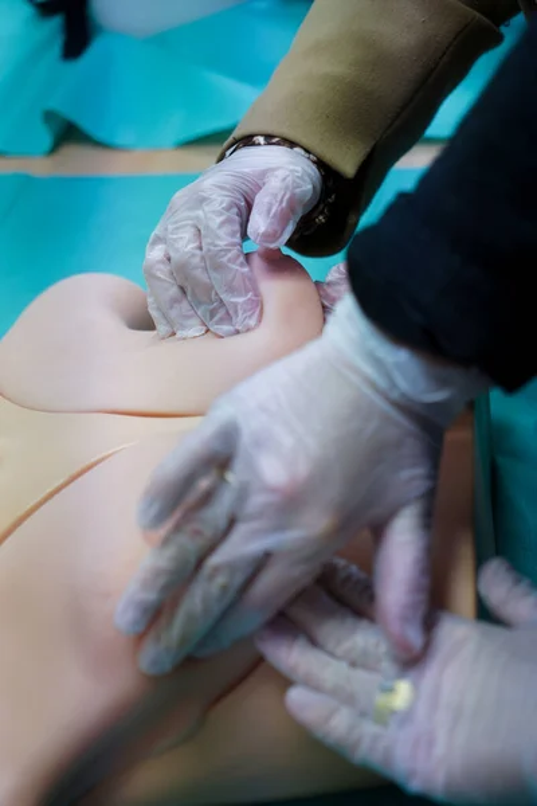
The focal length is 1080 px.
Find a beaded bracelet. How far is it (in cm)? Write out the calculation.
Location: (321, 168)
Opposite edges: (259, 135), (329, 216)
Apparent size = sqrt((329 - 259)^2 + (216 - 135)^2) = 107 px
Physical size: about 6.0 cm
Distance from the camera = focal length * physical size / apparent size = 1080 * 6.0 / 107 = 60.6 cm
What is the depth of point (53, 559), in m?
0.45
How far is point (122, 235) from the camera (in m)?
0.82
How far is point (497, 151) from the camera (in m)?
0.37
